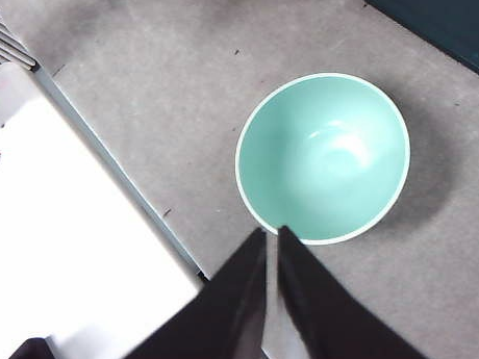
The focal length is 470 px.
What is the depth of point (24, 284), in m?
0.428
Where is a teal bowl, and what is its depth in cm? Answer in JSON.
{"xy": [322, 151], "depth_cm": 37.1}
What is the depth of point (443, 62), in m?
0.363
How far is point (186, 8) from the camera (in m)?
0.477
